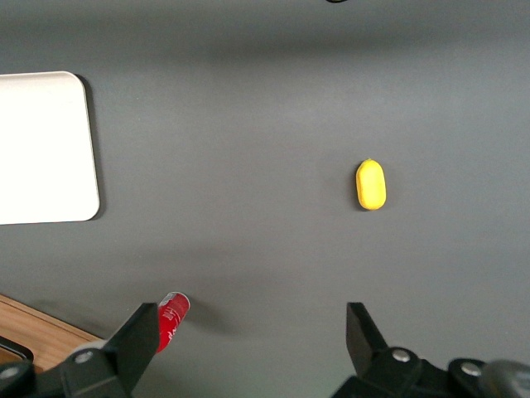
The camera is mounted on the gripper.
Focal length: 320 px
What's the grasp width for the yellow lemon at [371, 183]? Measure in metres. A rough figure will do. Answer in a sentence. A gripper closing on the yellow lemon at [371, 183] needs an opening of about 0.05 m.
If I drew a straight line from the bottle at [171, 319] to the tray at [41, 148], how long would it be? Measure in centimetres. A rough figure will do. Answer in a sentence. The direct distance between the bottle at [171, 319] and the tray at [41, 148] works out to 39 cm.
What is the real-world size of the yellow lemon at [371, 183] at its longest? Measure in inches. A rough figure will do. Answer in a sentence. The overall length of the yellow lemon at [371, 183] works out to 3 in.
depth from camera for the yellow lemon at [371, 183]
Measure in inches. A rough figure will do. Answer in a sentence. Seen from the camera, the yellow lemon at [371, 183] lies at a depth of 21 in.
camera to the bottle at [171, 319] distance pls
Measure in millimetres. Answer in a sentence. Relative to the camera, the bottle at [171, 319] sits at a depth of 539 mm.
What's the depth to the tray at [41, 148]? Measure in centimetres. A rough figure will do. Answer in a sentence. From the viewpoint of this photo, the tray at [41, 148] is 58 cm away.
